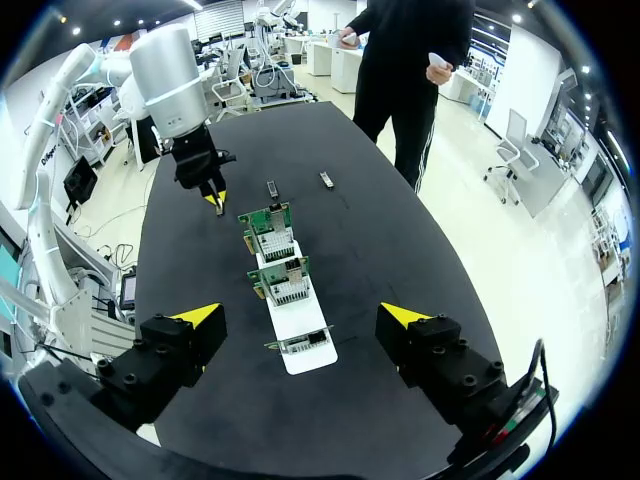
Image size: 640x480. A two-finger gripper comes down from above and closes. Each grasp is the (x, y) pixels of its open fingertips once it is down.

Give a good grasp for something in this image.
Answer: [[242, 285], [320, 272]]

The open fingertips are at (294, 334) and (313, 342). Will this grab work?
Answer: No

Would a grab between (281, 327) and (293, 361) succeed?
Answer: Yes

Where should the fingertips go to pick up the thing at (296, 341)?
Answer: [[295, 330], [301, 350]]

